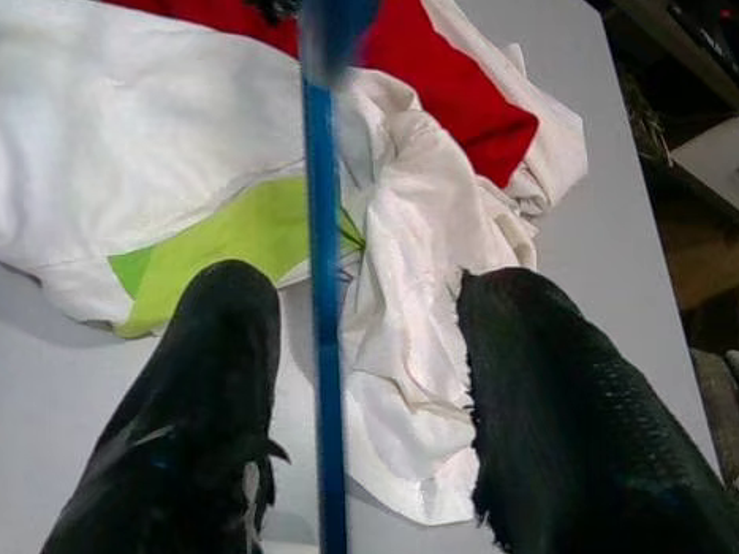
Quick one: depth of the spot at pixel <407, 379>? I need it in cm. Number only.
34.4

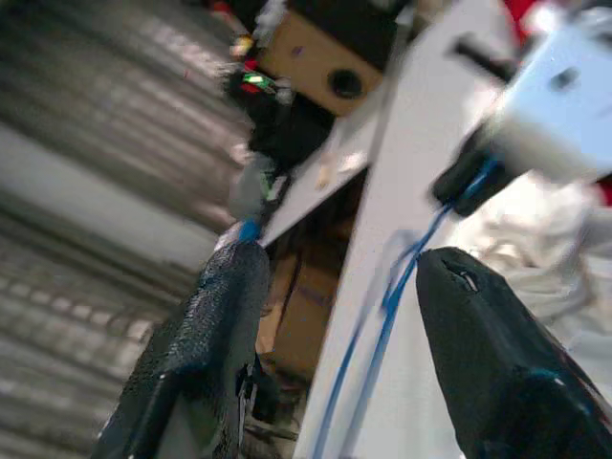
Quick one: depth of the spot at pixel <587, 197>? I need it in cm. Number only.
30.9

